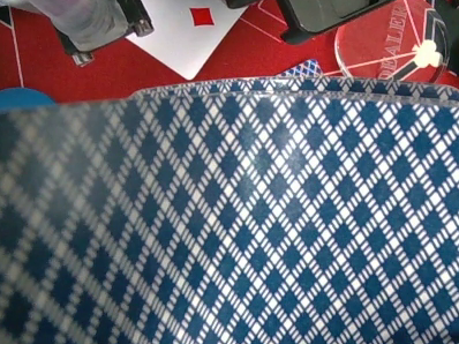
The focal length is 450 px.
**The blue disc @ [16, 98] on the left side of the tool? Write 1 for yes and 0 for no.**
1

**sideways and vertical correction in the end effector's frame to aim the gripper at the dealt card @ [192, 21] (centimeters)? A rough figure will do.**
Left 6 cm; up 2 cm.

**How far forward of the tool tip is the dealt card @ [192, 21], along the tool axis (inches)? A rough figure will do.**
6 in.

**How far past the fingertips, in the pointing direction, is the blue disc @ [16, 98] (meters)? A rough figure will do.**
0.13 m.

